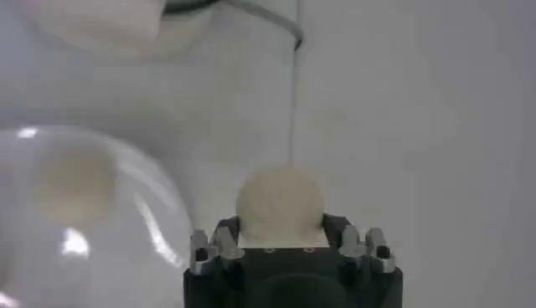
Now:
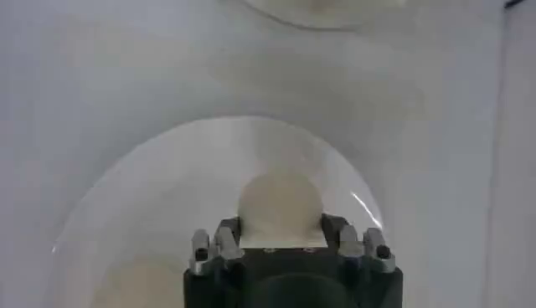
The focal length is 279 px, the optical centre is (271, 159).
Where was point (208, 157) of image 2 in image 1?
[14, 146]
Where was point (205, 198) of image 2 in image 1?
[15, 180]
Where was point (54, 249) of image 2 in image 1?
out of view
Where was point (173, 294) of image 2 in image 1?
out of view
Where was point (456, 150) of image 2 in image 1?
[256, 138]
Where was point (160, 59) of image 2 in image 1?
out of view
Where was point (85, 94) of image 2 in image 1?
out of view
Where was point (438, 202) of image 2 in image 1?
[242, 177]
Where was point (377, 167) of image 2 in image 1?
[185, 152]
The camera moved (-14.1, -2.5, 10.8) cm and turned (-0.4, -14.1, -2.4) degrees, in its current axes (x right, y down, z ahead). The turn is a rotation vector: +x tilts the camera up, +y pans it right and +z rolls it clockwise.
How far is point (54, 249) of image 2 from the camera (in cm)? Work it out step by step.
Match in image 1: out of view, so can't triangulate
Depth ≈ 22.4 cm
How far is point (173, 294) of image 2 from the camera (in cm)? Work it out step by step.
Match in image 1: out of view, so can't triangulate
Depth ≈ 24.9 cm
